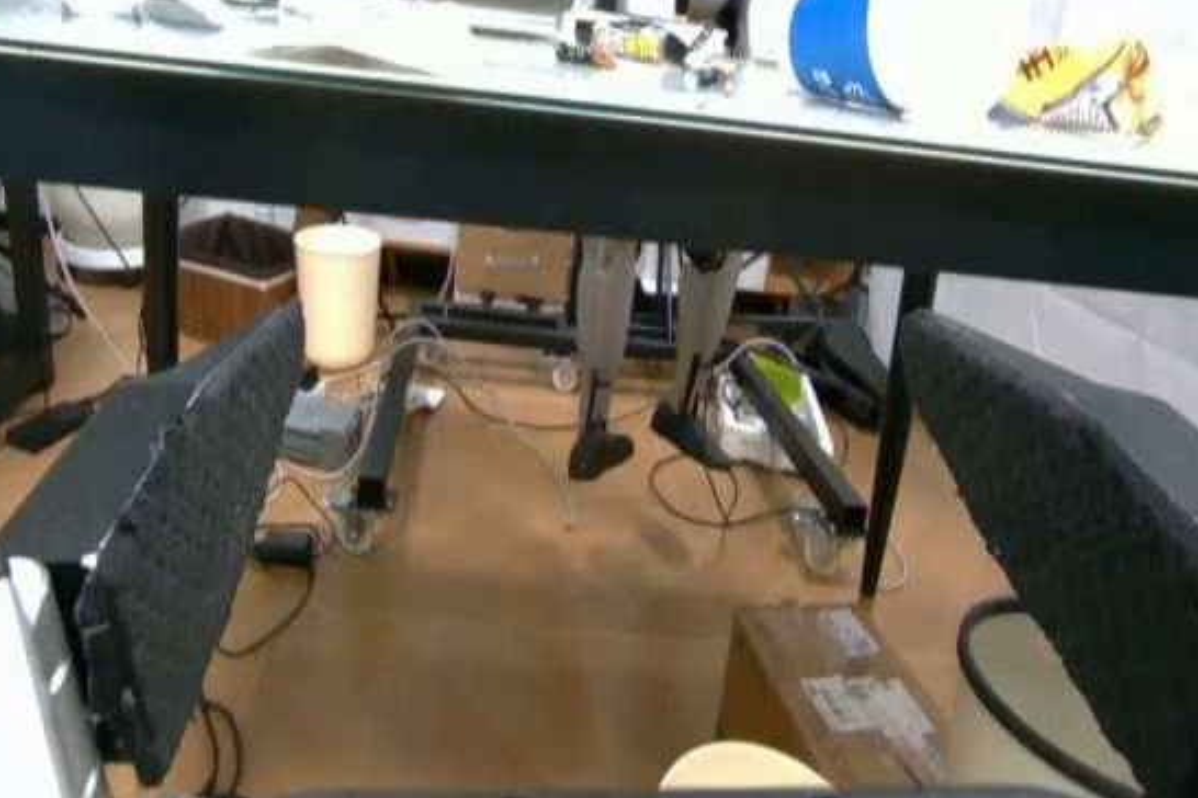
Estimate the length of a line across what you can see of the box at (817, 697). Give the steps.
Real span: about 26.3 cm
Edges: (722, 697), (924, 697)
Span in the image = 924 - 722 = 202 px
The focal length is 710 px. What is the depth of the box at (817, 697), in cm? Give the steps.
Distance = focal length * real span / span in the image = 710 * 26.3 / 202 = 92.4 cm
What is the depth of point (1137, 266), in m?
0.33
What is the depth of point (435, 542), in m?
1.45
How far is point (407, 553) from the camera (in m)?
1.41
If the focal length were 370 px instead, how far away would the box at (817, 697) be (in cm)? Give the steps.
Distance = focal length * real span / span in the image = 370 * 26.3 / 202 = 48.2 cm
